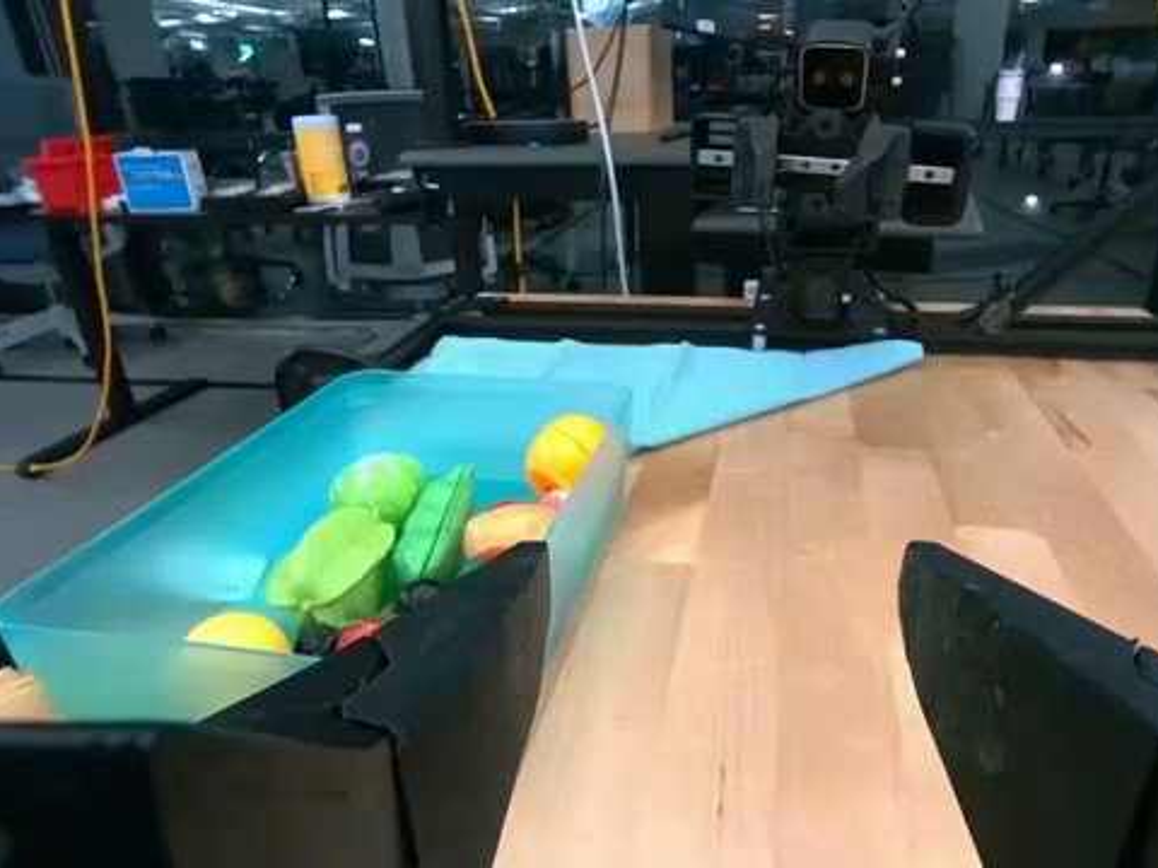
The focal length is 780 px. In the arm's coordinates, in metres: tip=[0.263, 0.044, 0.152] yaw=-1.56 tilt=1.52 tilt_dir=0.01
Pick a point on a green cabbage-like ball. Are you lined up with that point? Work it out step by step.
Green cabbage-like ball: at (379, 483)
Going straight down, the gripper lands: below the image
Offset right in the image ≈ -0.160 m
Offset up in the image ≈ 0.279 m
Image right, in the arm's axes = (cos(yaw), sin(yaw)) = (cos(-1.56), sin(-1.56)) = (0.011, -1.000)
Image up, in the arm's axes = (-sin(yaw), cos(yaw)) = (1.000, 0.011)
Move = offset right * image right + offset up * image up = -0.160 * (0.011, -1.000) + 0.279 * (1.000, 0.011) = (0.277, 0.163) m
New position = tip + move = (0.263, 0.044) + (0.277, 0.163) = (0.540, 0.207) m
Length of the move = sqrt(0.277^2 + 0.163^2) = 0.321 m
Lined up (within 0.02 m)? 0.321 >= 0.02, so no
